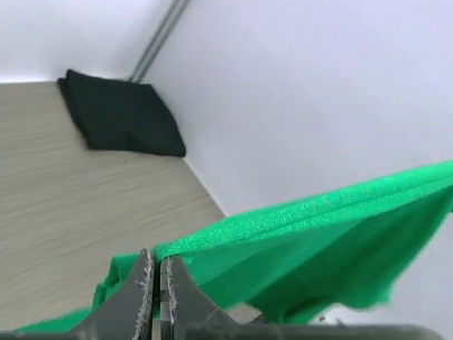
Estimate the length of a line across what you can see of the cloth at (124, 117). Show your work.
Physical span: about 28.7 cm
Edge pixels: (67, 107), (178, 127)
Span in the image = sqrt((178 - 67)^2 + (127 - 107)^2) = 113 px
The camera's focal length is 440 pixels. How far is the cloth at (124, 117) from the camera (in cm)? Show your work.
Distance = focal length * physical span / span in the image = 440 * 28.7 / 113 = 111.8 cm
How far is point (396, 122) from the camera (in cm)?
81.7
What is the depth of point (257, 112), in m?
1.02
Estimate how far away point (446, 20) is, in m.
0.73
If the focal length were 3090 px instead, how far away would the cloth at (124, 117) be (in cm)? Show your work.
Distance = focal length * physical span / span in the image = 3090 * 28.7 / 113 = 784.8 cm
